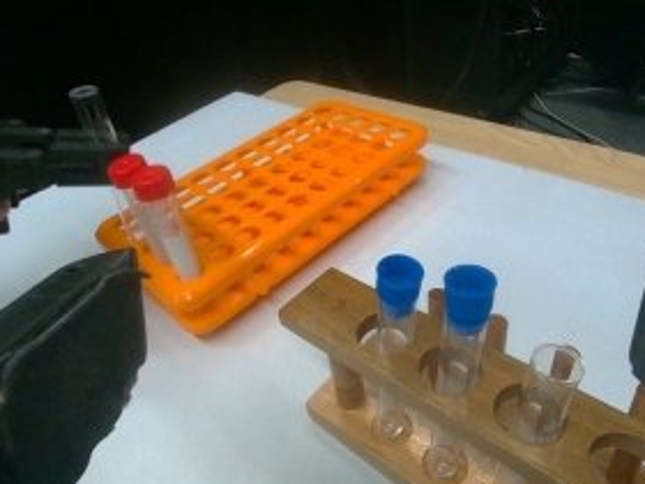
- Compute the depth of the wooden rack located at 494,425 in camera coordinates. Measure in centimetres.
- About 16.0 cm.
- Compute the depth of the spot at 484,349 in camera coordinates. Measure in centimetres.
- About 18.3 cm.
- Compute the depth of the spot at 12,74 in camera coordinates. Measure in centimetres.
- About 94.8 cm.
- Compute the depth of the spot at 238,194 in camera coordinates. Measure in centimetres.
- About 37.4 cm.
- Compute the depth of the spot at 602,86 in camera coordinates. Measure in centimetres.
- About 184.2 cm.
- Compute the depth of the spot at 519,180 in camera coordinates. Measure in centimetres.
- About 40.7 cm.
